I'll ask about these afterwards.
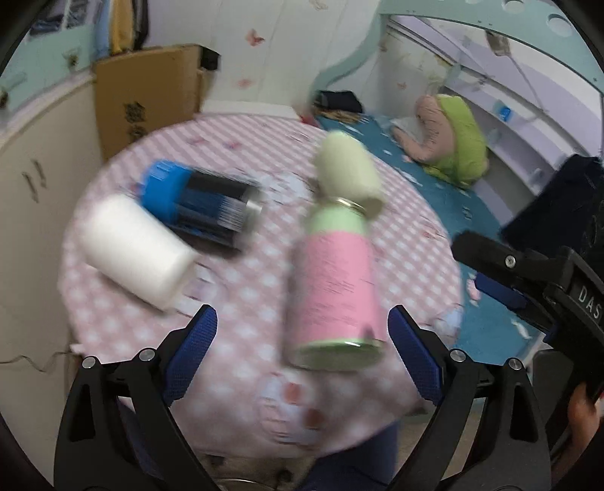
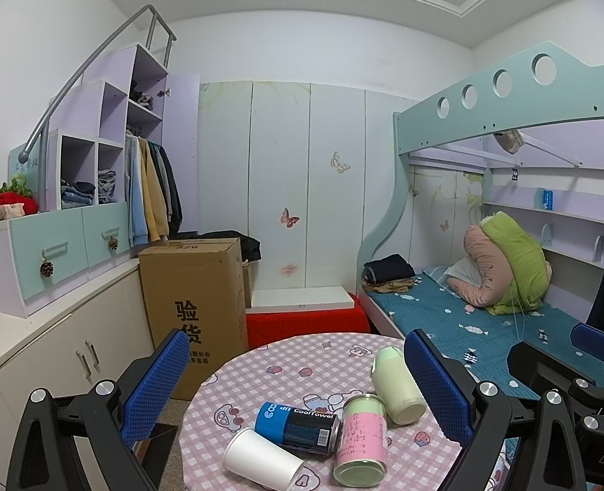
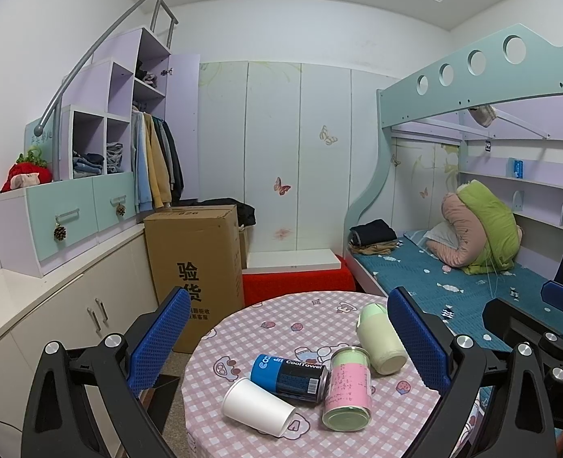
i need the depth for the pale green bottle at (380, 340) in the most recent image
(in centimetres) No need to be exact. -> 38 centimetres
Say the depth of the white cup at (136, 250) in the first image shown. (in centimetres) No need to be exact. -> 13 centimetres
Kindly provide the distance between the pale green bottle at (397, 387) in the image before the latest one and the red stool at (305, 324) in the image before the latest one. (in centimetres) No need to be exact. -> 120 centimetres
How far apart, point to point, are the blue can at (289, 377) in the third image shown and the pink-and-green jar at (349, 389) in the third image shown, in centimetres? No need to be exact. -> 9 centimetres
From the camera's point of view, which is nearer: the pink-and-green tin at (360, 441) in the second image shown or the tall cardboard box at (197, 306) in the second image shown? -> the pink-and-green tin
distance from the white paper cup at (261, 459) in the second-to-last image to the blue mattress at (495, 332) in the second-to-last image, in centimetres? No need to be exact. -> 133 centimetres
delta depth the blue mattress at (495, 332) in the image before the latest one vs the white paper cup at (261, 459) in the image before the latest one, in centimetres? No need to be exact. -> 82 centimetres
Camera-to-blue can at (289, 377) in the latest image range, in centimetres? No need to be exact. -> 32 centimetres
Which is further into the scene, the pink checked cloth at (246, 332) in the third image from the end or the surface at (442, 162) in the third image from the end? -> the surface at (442, 162) in the third image from the end
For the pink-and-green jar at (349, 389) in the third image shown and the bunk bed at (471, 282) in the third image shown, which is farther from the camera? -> the bunk bed
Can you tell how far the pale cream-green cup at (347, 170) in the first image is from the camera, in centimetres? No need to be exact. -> 25 centimetres
